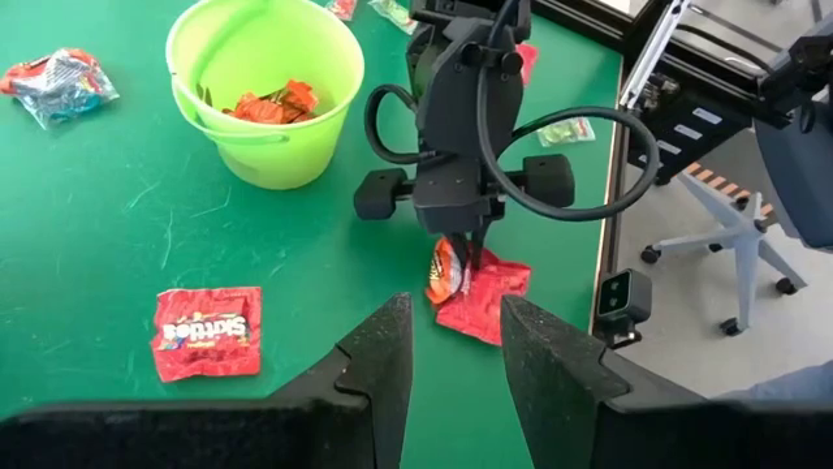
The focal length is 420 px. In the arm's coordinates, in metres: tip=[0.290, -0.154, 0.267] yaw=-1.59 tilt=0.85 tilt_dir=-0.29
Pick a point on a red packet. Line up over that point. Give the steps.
Red packet: at (206, 340)
Where the gripper would land: (336, 404)
Error right in the image ≈ -0.106 m
Error up in the image ≈ 0.043 m
Image right, in the arm's axes = (cos(yaw), sin(yaw)) = (cos(-1.59), sin(-1.59)) = (-0.019, -1.000)
Image up, in the arm's axes = (-sin(yaw), cos(yaw)) = (1.000, -0.019)
Move = error right × image right + error up × image up = -0.106 × (-0.019, -1.000) + 0.043 × (1.000, -0.019) = (0.045, 0.105) m
Target = tip + move = (0.290, -0.154) + (0.045, 0.105) = (0.335, -0.049) m
Distance to move = √(0.045² + 0.105²) = 0.114 m
Lined up already (within 0.02 m)? 0.114 ≥ 0.02, so no
